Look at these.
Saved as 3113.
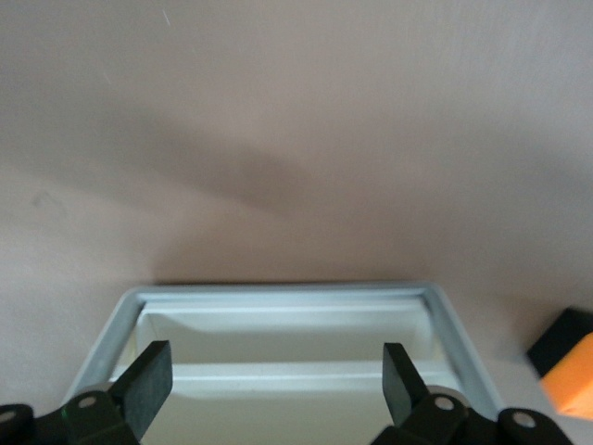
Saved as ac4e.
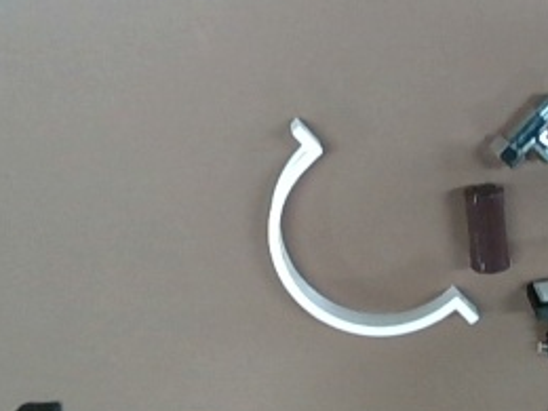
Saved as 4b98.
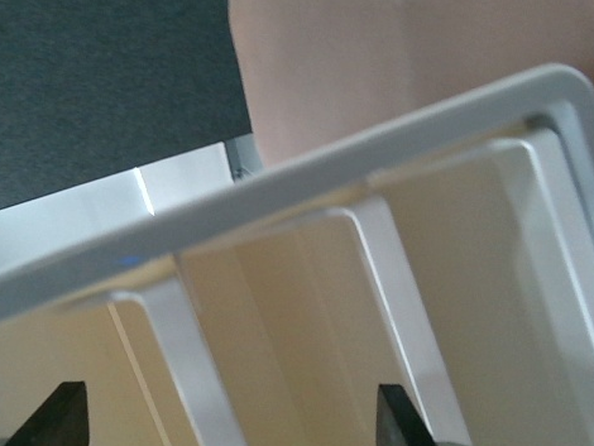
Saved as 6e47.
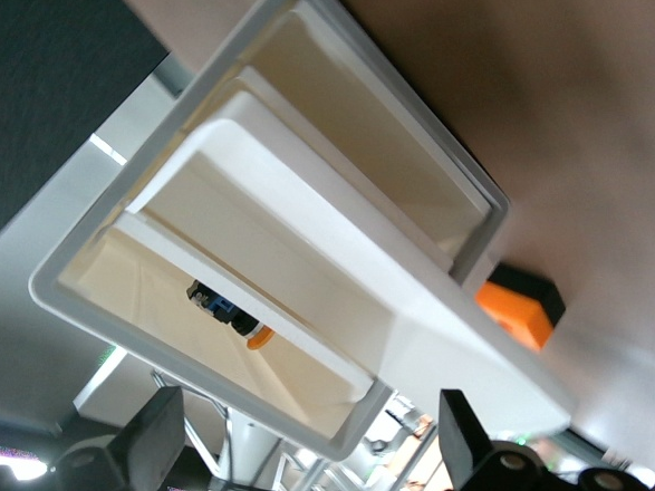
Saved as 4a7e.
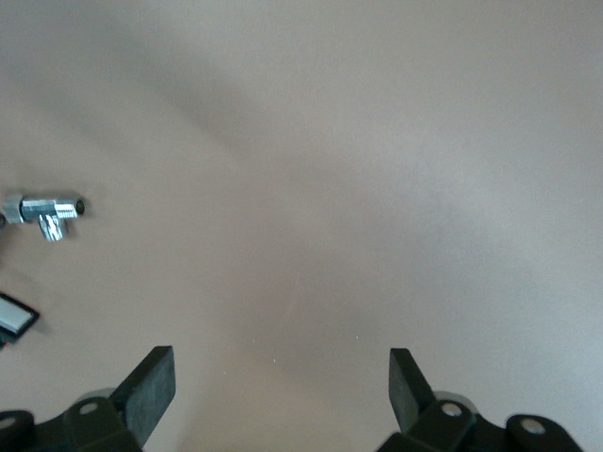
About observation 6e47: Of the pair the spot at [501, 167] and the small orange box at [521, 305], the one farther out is the small orange box at [521, 305].
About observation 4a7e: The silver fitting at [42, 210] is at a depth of 311 mm.
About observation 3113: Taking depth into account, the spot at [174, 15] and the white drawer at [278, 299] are 227 mm apart.
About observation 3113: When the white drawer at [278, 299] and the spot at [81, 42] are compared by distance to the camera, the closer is the spot at [81, 42].
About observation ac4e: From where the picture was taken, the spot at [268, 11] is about 571 mm away.
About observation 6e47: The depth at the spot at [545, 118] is 290 mm.
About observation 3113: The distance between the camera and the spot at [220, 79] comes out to 241 mm.
